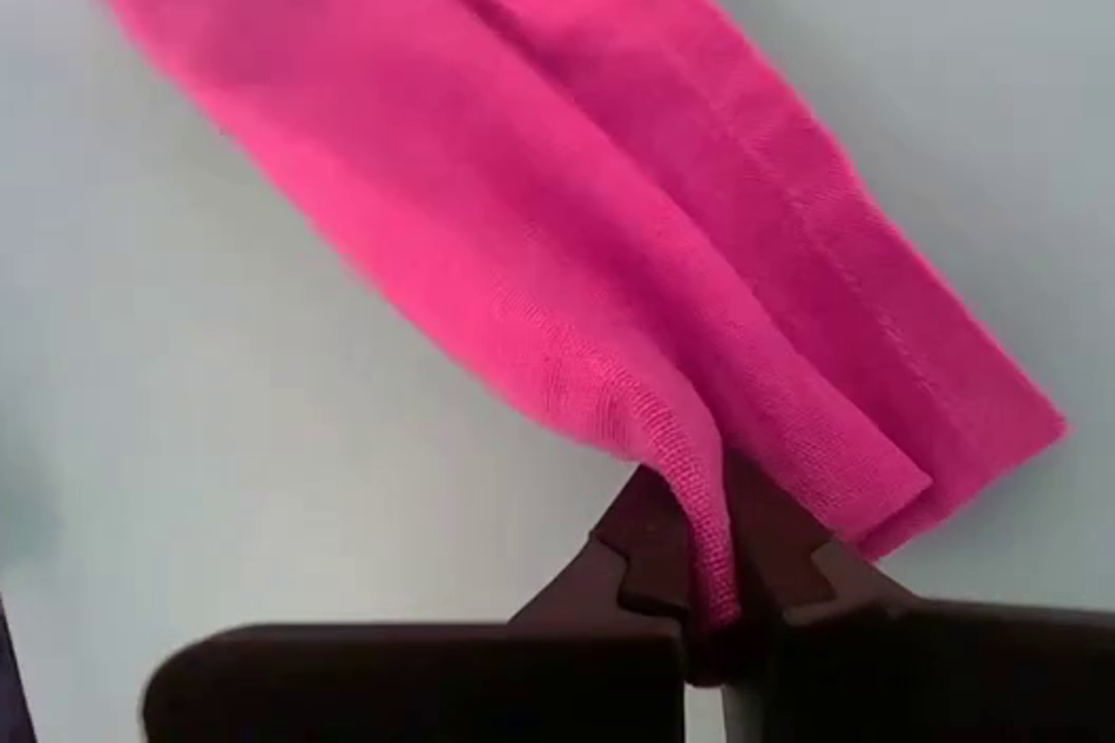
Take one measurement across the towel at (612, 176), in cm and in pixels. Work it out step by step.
Real span ≈ 8.3 cm
Opposite edges: (440, 345), (748, 44)
Span in the image = √((748 − 440)² + (345 − 44)²) = 431 px
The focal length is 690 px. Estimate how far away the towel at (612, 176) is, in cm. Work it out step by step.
Distance = focal length × real span / span in the image = 690 × 8.3 / 431 = 13.3 cm
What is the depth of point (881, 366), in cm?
12.4
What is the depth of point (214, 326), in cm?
21.9
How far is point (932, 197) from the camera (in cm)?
11.9
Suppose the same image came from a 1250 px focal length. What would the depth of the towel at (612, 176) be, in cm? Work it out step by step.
Distance = focal length × real span / span in the image = 1250 × 8.3 / 431 = 24.1 cm
